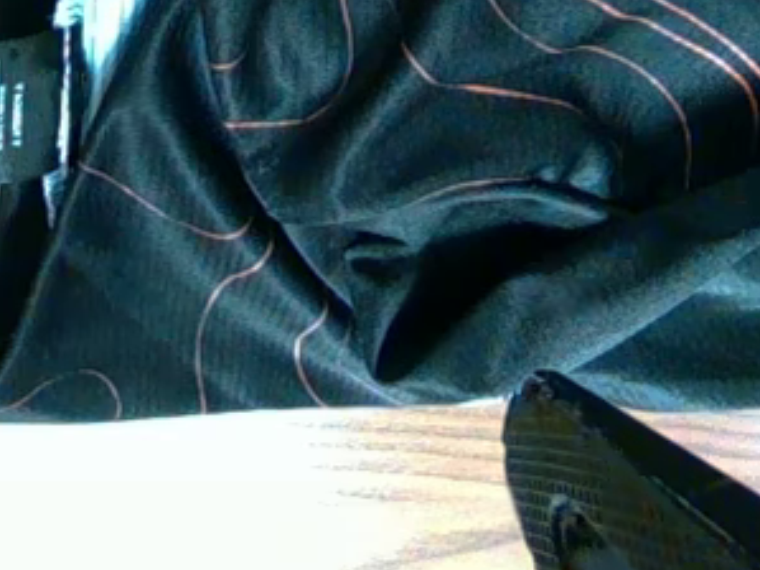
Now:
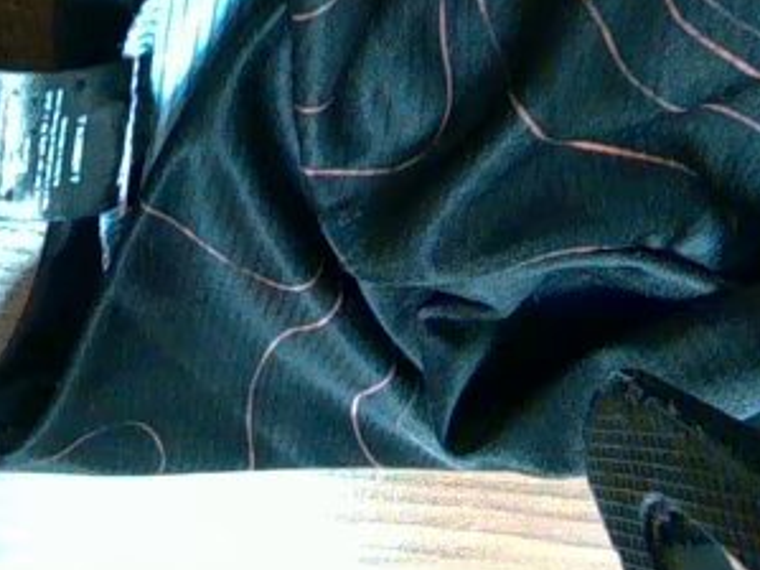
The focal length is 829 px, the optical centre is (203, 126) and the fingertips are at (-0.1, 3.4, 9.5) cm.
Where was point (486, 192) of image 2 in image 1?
[387, 134]
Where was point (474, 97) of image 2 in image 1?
[372, 49]
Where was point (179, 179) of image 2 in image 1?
[113, 138]
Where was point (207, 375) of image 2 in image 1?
[154, 324]
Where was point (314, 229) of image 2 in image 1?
[239, 180]
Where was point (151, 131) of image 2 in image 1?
[86, 96]
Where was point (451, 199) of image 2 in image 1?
[354, 143]
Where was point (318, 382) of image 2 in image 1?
[261, 327]
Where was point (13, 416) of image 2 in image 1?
out of view
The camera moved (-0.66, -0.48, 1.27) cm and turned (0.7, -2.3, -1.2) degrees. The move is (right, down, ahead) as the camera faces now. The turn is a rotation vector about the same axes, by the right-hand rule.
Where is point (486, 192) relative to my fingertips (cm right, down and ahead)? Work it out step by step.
Match in image 1: (387, 134)
Lens distortion: small
With the camera's turn undone = (387, 134) rotated by (-0.7, 2.3, 1.2) degrees = (422, 149)
Parallax in x = 422 - 486 = -64 px
Pixels from centre = 422 - 203 = 219 px
Depth = (focal length * move right - pixels from centre * move ahead) / parallax = (829 * (-0.66) - 219 * 1.27) / (-64) = (-547.14 - 278.13) / (-64) = -825.27 / (-64) = 12.9 cm
Right of the camera = (x - centre x) * depth / focal length = (486 - 203) * 12.9 / 829 = 4.4 cm
Down from the camera = (y - centre y) * depth / focal length = (192 - 126) * 12.9 / 829 = 1.0 cm
Offset = (right, down, depth) - fingertips = (4.4, 1.0, 12.9) - (-0.1, 3.4, 9.5) = (4.5, -2.4, 3.4) cm
If I closed now, would that point be between the fingertips? no
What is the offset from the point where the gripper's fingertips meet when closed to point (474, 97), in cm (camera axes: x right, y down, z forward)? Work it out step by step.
Match in image 1: (372, 49)
Lens distortion: small
With the camera's turn undone = (372, 49) rotated by (-0.7, 2.3, 1.2) degrees = (408, 62)
Parallax in x = 408 - 474 = -66 px
Pixels from centre = 408 - 203 = 205 px
Depth = (focal length * move right - pixels from centre * move ahead) / parallax = (829 * (-0.66) - 205 * 1.27) / (-66) = (-547.14 - 260.35) / (-66) = -807.49 / (-66) = 12.2 cm
Right of the camera = (x - centre x) * depth / focal length = (474 - 203) * 12.2 / 829 = 4.0 cm
Down from the camera = (y - centre y) * depth / focal length = (97 - 126) * 12.2 / 829 = -0.4 cm
Offset = (right, down, depth) - fingertips = (4.0, -0.4, 12.2) - (-0.1, 3.4, 9.5) = (4.1, -3.8, 2.7) cm
If I closed now, would that point be between the fingertips? no
